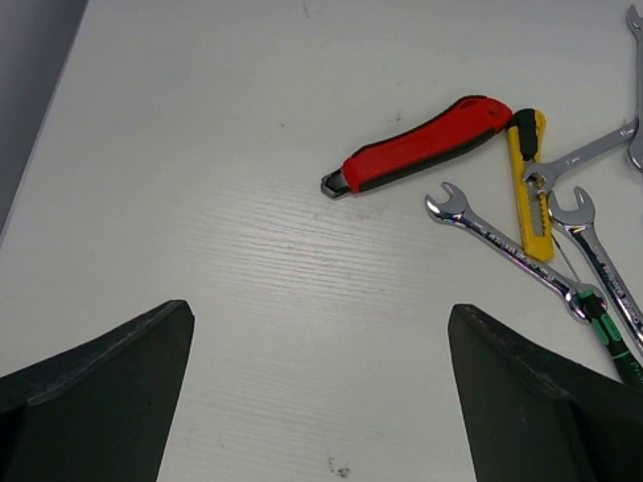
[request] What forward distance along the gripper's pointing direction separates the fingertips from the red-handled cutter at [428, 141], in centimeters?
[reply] That'd be 23.8 centimeters.
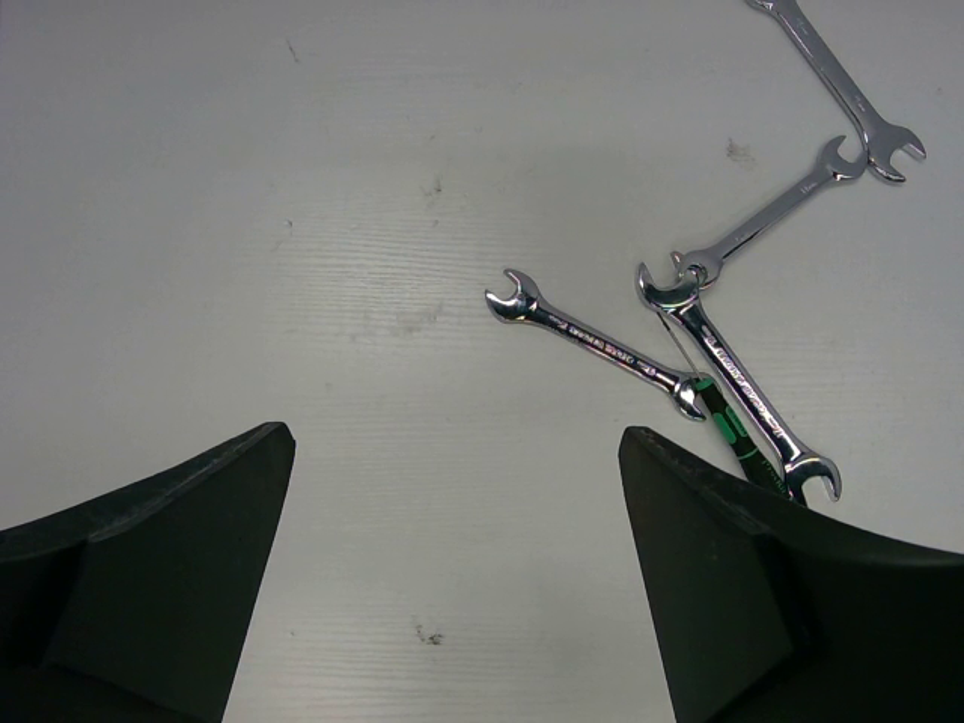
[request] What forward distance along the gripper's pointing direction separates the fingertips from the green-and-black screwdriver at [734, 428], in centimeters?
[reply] That'd be 11.2 centimeters.
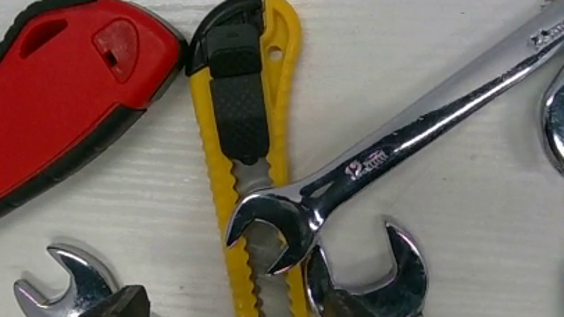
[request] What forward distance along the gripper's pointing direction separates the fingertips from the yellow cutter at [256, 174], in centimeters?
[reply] That'd be 3.3 centimeters.
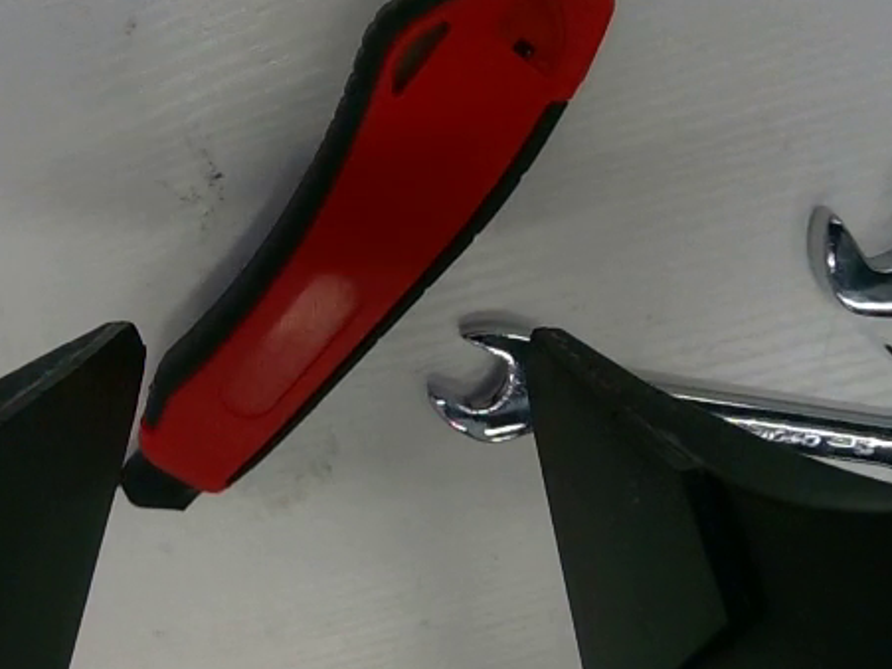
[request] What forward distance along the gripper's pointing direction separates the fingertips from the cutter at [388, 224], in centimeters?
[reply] That'd be 1.7 centimeters.
